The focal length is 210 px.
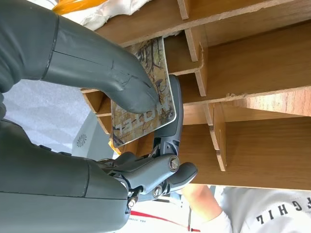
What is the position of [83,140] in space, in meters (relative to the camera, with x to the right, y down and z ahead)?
(-0.473, 0.158, 1.354)

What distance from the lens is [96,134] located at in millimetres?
1340

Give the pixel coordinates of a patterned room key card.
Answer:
[131,127]

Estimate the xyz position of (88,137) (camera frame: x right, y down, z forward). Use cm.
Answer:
(-43.0, 13.9, 133.0)

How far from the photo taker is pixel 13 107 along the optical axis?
237.1 centimetres

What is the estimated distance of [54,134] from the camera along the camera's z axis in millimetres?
3011

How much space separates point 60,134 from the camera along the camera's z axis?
2966mm

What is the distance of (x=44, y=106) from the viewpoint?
2229mm

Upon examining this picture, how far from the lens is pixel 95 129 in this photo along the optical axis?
1345mm

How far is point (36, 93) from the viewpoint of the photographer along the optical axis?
1999mm

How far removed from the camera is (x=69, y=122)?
99.47 inches

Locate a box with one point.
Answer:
(274, 53)
